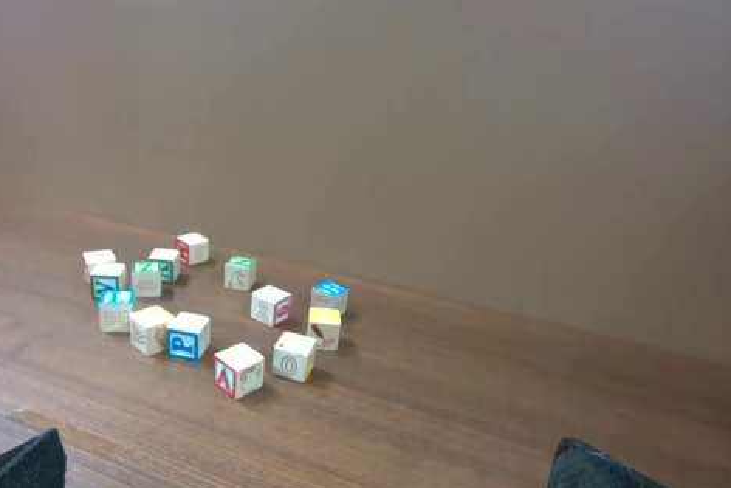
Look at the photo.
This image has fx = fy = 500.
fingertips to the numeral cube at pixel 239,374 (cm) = 30.4
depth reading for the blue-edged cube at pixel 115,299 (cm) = 46.9
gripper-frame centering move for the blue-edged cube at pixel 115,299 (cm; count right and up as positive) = -18.3, -14.3
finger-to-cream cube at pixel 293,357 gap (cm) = 33.1
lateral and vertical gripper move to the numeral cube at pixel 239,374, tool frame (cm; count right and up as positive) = -5.5, -16.0
